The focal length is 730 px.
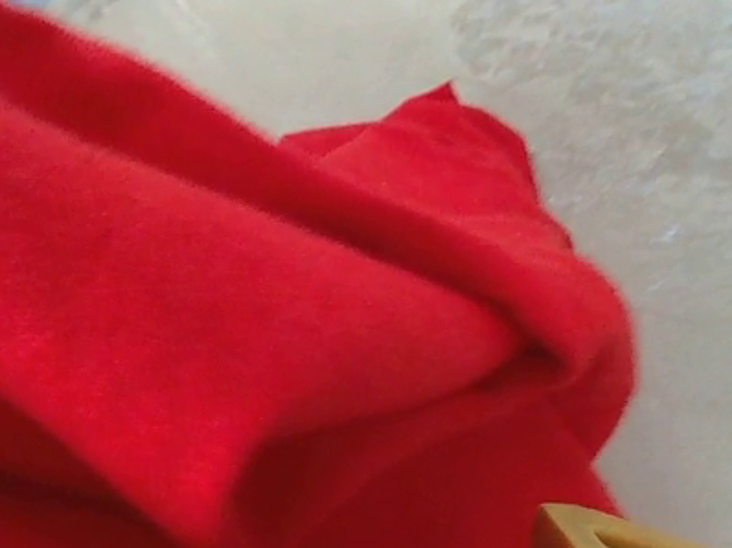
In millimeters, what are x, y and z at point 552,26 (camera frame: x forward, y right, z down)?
(394, 100, -133)

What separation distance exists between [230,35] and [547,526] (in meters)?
0.494

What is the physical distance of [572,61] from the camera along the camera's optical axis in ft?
1.237

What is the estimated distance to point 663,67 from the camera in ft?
1.157

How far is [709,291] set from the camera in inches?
11.62

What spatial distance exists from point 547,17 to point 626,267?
161 millimetres

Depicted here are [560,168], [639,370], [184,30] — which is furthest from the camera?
[184,30]

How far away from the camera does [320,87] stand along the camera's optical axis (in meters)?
0.452

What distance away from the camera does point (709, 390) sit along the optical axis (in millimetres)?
278

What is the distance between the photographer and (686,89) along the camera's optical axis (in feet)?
1.120

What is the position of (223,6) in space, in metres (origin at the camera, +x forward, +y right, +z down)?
(0.545, -0.108, -0.203)

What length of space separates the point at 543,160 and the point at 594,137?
0.085ft

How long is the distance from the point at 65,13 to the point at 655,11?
52.0 centimetres

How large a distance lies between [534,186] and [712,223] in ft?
0.255

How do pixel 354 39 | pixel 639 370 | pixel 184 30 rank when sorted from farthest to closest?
pixel 184 30 > pixel 354 39 > pixel 639 370

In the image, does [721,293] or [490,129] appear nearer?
[721,293]

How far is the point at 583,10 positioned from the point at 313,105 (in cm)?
16.3

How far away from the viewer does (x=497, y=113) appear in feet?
1.254

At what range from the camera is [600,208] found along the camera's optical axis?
0.332 metres

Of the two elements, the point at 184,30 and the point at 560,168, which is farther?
the point at 184,30

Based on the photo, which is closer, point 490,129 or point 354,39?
point 490,129

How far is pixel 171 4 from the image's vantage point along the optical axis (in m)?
0.577

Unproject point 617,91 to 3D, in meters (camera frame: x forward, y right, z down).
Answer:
(0.357, 0.122, -0.089)
